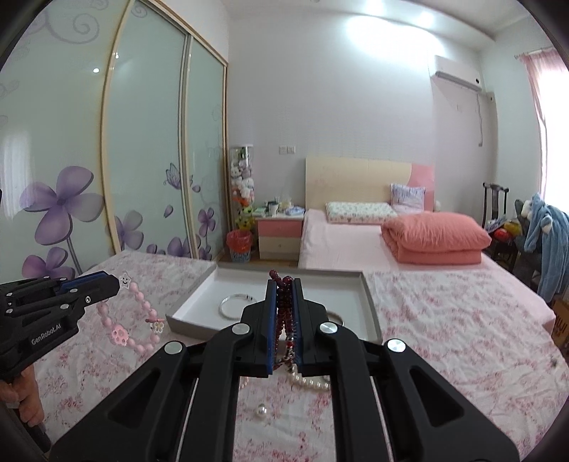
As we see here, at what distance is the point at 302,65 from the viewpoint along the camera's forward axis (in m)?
1.920

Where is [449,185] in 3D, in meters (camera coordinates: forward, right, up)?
(2.062, 1.998, 0.545)

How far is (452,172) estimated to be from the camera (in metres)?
2.007

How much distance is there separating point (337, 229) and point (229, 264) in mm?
1359

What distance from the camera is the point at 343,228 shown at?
5.677 ft

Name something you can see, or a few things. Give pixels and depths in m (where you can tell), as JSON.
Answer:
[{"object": "loose pearl earring", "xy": [261, 412], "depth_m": 0.182}, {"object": "dark red bead strand", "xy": [284, 305]}]

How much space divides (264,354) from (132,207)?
1.318 m

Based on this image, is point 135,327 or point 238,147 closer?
point 135,327

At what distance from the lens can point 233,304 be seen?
1.260ft

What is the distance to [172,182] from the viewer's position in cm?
142.8

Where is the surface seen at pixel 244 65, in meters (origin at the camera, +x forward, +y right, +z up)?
(1.983, -0.458, 1.913)

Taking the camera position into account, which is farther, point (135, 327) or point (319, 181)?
point (319, 181)

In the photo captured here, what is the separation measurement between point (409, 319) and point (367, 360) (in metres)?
0.332

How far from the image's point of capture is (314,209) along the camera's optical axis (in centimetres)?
228.2

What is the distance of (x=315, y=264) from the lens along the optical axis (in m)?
1.203

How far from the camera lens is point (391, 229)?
4.603ft

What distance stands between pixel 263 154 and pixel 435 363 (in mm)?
2346

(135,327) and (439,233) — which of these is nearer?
(135,327)
